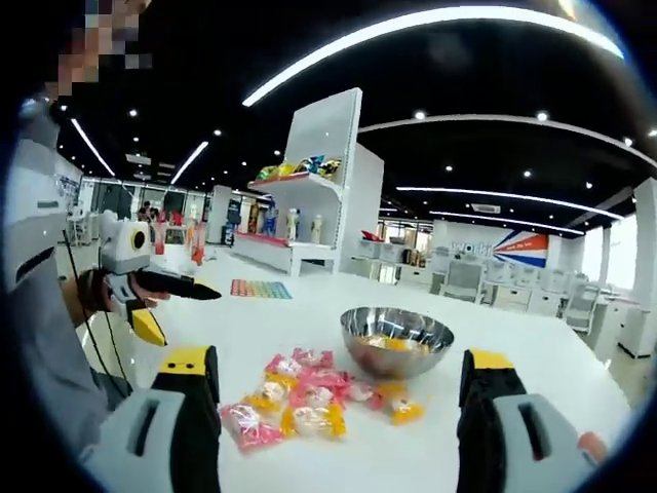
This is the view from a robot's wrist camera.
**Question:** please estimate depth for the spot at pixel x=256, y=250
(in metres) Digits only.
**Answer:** 1.29

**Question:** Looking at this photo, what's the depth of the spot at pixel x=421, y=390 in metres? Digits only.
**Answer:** 0.28

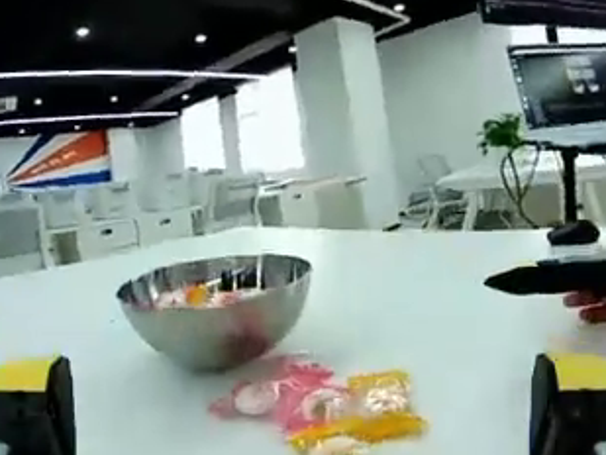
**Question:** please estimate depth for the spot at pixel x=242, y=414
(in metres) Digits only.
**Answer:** 0.31

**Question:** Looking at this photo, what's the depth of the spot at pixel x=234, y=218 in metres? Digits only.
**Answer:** 2.96

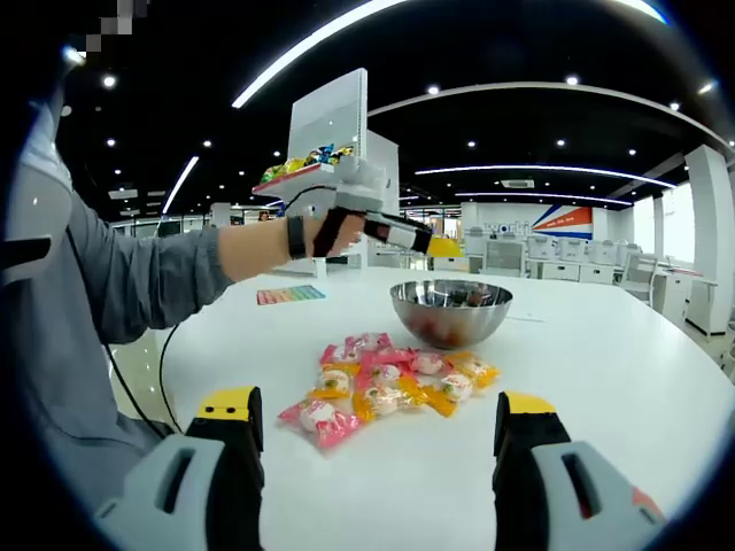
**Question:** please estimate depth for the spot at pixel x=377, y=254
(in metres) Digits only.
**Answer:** 3.09

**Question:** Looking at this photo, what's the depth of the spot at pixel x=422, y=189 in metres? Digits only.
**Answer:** 5.47

